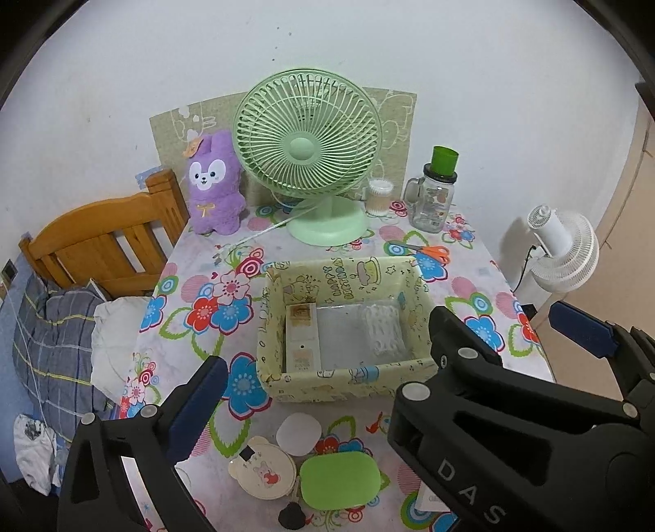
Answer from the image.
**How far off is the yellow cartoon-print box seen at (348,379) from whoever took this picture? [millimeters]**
Maybe 221 mm.

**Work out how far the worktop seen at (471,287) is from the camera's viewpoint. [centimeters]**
Somewhere near 42.1 cm.

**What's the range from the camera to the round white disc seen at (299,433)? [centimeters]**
The depth is 25.6 cm.

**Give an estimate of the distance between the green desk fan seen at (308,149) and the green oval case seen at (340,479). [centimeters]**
Close to 41.0 cm.

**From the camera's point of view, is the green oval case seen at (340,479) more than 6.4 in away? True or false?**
True.

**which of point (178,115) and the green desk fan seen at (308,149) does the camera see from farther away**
Point (178,115) is the farther one.

